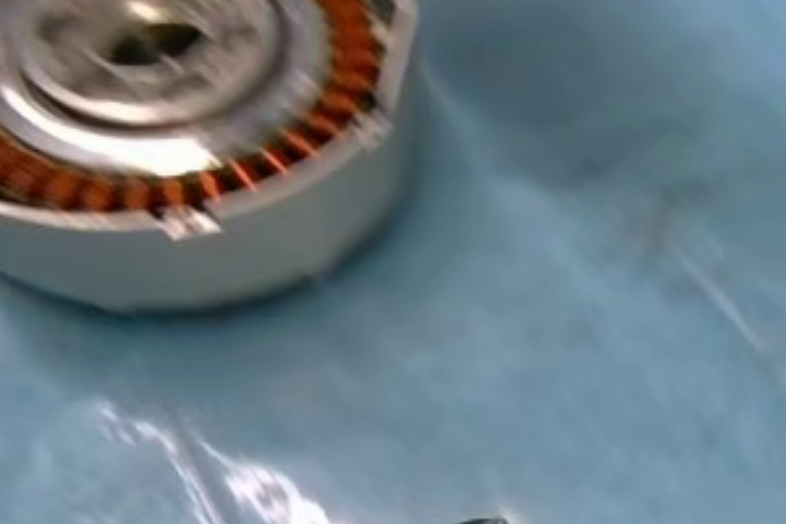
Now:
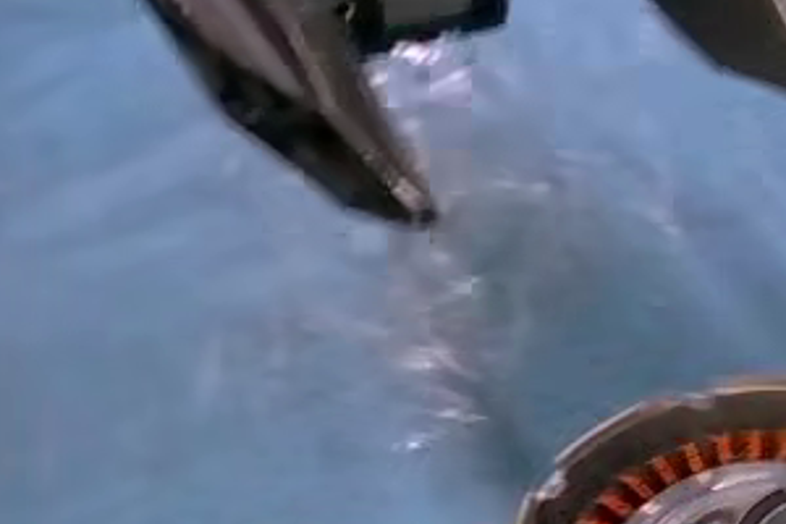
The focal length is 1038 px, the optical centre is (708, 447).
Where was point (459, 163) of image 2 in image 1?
out of view
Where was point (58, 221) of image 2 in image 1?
out of view
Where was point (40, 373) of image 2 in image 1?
out of view
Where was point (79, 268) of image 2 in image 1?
out of view
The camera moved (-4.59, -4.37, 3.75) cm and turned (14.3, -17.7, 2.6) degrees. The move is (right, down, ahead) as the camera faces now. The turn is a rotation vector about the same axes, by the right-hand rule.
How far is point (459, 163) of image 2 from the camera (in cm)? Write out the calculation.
In image 1: out of view, so can't triangulate
Estimated depth ≈ 32.0 cm
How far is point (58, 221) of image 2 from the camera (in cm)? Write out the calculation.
In image 1: out of view, so can't triangulate
Estimated depth ≈ 33.0 cm
